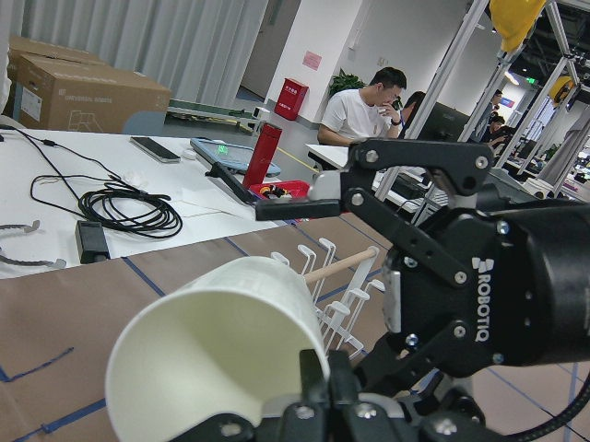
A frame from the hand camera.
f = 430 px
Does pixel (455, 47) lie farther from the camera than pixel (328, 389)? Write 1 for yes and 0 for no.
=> 1
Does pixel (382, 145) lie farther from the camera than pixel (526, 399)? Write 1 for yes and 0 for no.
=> 0
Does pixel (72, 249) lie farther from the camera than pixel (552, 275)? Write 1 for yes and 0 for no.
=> 1
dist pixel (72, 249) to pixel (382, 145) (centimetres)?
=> Roughly 78 cm.
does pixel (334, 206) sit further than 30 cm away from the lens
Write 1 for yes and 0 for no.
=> 0
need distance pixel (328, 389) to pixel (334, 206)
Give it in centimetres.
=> About 8 cm.
